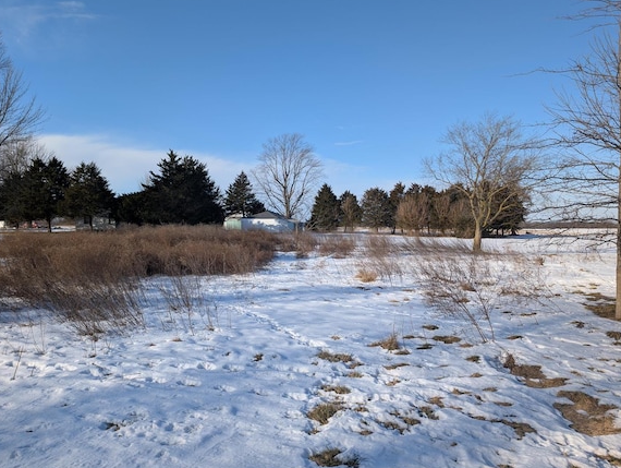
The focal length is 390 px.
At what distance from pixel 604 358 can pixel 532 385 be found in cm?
167

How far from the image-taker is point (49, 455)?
2837 mm

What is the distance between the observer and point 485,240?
1245 inches

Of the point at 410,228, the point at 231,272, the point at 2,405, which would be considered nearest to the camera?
the point at 2,405

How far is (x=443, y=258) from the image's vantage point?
14607 mm

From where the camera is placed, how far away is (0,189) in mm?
23481

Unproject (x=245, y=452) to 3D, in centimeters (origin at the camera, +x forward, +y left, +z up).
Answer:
(292, 49, -165)

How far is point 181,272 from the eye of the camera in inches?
525

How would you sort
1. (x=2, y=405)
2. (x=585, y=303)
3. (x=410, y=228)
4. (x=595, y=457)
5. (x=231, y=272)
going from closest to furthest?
(x=595, y=457) → (x=2, y=405) → (x=585, y=303) → (x=231, y=272) → (x=410, y=228)

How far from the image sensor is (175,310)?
25.3 feet

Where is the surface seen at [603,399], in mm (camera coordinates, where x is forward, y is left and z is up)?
(3897, -2927, -1659)

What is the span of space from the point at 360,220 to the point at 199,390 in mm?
61456

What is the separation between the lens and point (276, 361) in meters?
5.02

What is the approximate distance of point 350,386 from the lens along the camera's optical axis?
4.22 metres

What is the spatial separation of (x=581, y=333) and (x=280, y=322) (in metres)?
4.99

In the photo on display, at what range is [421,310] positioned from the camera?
26.3 feet

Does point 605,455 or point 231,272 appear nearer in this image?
point 605,455

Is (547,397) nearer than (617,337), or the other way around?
(547,397)

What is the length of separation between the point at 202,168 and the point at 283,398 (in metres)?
45.9

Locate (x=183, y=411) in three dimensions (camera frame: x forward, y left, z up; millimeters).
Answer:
(3562, 1170, -1637)

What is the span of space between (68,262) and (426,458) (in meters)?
9.86

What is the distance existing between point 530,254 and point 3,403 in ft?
56.9

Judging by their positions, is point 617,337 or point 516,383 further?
point 617,337
